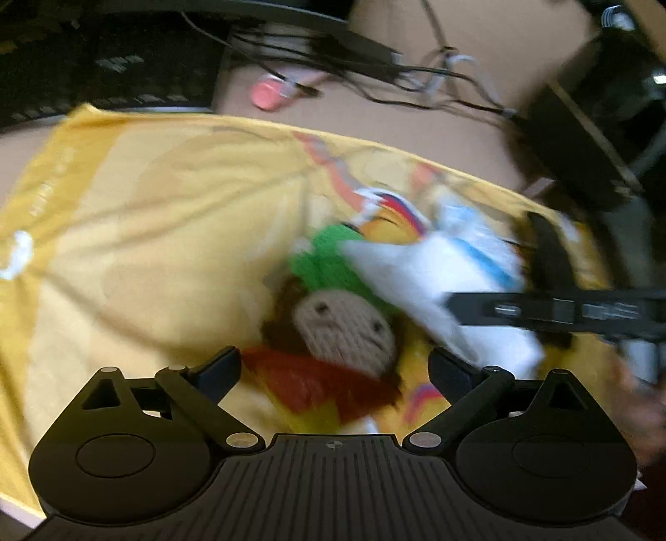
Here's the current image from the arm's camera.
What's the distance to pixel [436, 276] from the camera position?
roughly 18.4 cm

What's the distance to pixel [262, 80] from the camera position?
roughly 24.6 cm

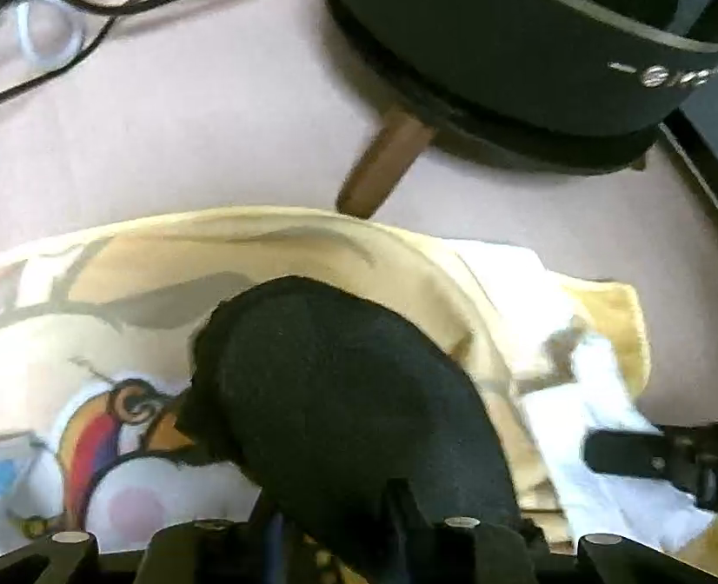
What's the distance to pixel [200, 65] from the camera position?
roughly 34.8 cm

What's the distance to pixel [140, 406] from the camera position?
roughly 24.4 cm

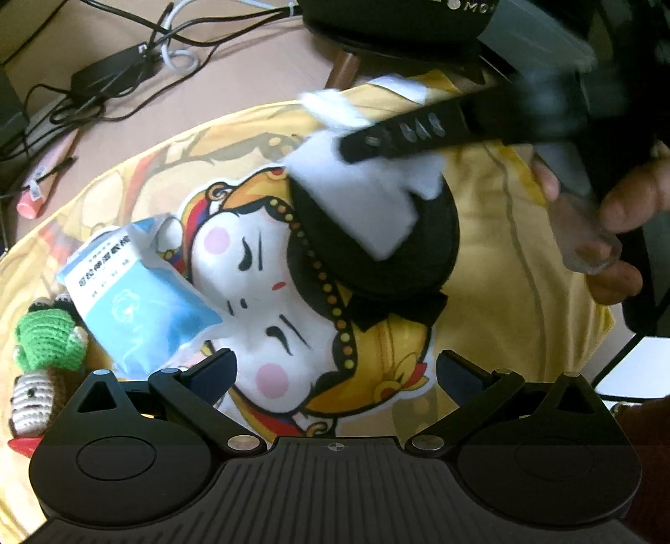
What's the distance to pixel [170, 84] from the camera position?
roughly 28.1 cm

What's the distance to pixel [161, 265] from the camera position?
roughly 17.8 cm

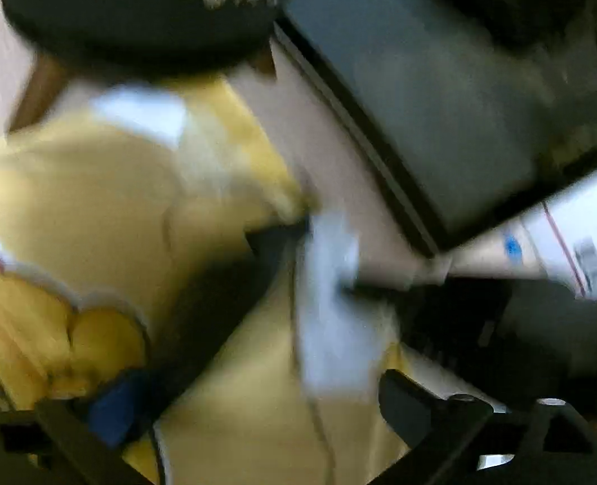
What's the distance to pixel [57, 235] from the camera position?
roughly 20.6 cm

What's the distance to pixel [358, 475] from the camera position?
roughly 23.6 cm

